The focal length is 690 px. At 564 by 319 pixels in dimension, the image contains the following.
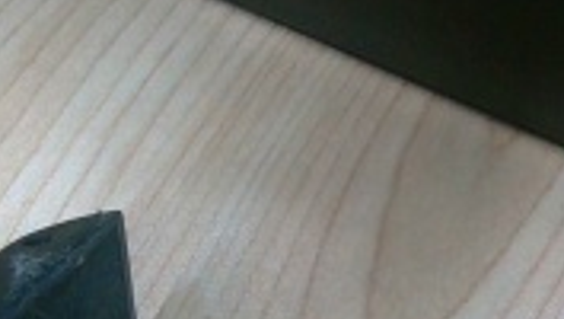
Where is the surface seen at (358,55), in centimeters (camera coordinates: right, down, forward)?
(1.3, -1.7, 11.6)

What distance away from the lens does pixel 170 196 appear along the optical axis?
0.111 metres

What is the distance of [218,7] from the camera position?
129 millimetres

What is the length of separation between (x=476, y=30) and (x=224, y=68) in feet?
0.149

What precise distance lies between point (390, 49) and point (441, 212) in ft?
0.089

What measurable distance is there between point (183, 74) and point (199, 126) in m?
0.011

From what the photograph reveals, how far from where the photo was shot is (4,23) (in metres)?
0.134

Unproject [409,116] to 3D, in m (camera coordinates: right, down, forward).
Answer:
(0.021, -0.007, 0.112)

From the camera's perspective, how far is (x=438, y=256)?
0.100 m

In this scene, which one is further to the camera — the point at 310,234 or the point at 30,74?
the point at 30,74

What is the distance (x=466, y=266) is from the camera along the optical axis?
0.098 metres

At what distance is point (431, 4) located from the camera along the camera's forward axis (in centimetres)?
9.6

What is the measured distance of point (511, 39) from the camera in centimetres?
9.2

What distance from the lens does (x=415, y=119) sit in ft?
0.367

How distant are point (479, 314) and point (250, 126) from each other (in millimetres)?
48

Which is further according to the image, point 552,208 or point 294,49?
point 294,49

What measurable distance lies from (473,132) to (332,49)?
0.029 meters

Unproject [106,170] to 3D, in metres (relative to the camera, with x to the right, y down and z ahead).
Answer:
(-0.027, 0.002, 0.115)

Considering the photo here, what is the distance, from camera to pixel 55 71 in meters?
0.127

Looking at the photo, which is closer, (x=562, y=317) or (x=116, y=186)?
(x=562, y=317)
